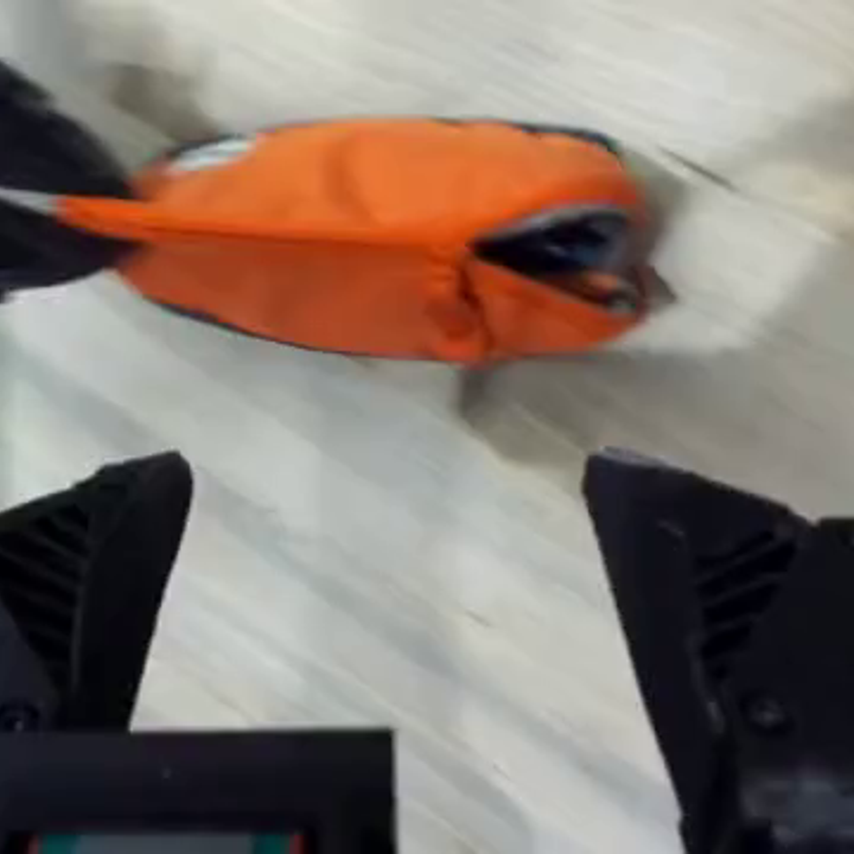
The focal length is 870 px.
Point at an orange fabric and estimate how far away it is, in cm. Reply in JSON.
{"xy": [309, 236], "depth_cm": 27.7}
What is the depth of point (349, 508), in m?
0.406
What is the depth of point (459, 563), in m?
0.390
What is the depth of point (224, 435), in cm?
42.6
